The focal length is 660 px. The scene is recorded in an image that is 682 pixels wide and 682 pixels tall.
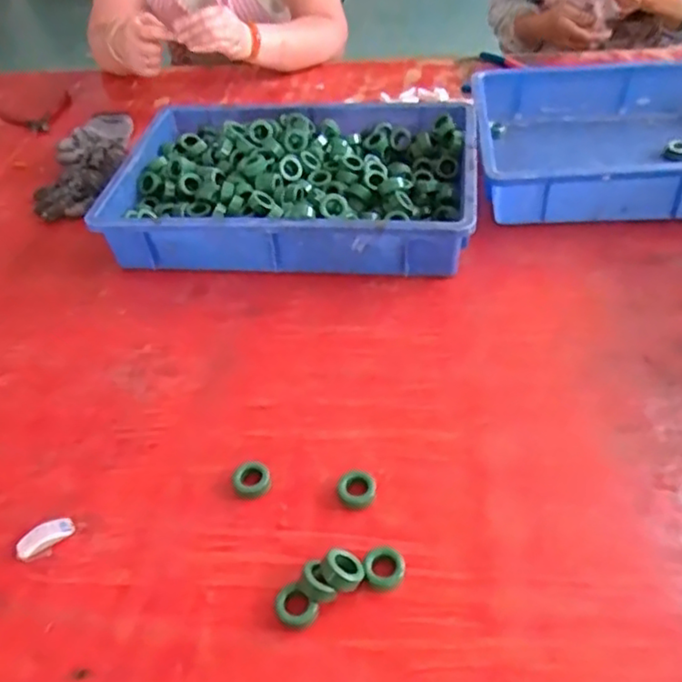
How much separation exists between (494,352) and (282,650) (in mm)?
337

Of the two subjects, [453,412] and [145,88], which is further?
[145,88]

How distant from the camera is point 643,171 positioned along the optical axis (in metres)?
0.72

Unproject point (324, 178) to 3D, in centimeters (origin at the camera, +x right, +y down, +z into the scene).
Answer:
(-2.1, -19.9, 80.4)

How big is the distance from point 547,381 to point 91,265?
1.827 ft

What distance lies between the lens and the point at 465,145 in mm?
797

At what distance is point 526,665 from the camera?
1.447 ft

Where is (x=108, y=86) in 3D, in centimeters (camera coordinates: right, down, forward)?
(-40.9, -44.7, 115.6)

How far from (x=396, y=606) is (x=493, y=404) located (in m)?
0.21

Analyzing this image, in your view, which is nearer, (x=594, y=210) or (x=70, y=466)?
(x=70, y=466)

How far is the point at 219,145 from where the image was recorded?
0.84 m

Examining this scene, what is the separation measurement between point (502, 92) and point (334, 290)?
0.44 metres

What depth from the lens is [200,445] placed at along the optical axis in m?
0.59

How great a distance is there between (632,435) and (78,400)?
51.7 centimetres

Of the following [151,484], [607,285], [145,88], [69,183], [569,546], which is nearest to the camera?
[569,546]

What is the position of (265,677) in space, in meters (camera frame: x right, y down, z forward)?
(-0.051, 0.229, 0.447)

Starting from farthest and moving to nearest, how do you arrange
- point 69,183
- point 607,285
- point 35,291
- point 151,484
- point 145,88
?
point 145,88 → point 69,183 → point 35,291 → point 607,285 → point 151,484

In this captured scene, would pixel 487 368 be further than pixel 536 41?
No

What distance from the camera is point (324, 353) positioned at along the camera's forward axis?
0.67 meters

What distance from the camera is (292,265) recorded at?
752 millimetres

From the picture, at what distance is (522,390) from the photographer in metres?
0.61

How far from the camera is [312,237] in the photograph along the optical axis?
28.44 inches

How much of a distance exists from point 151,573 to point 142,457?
0.12m
